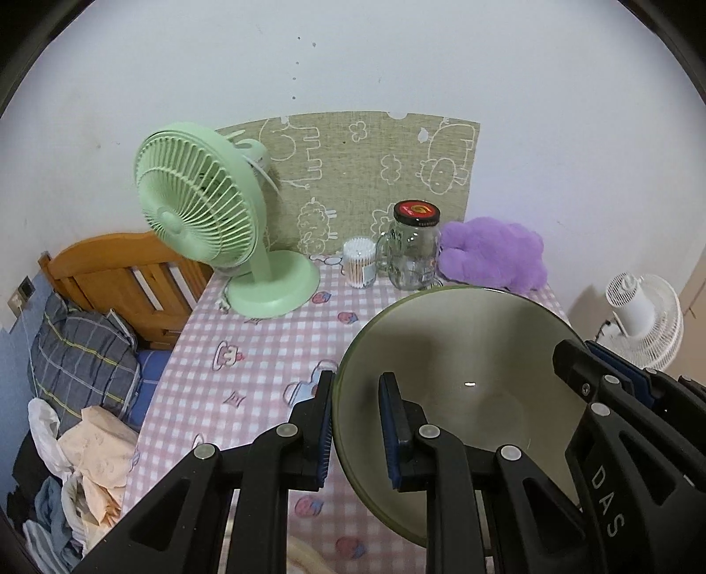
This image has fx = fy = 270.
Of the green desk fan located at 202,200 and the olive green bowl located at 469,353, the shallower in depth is the olive green bowl.
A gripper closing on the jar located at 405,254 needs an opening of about 9.5 cm.
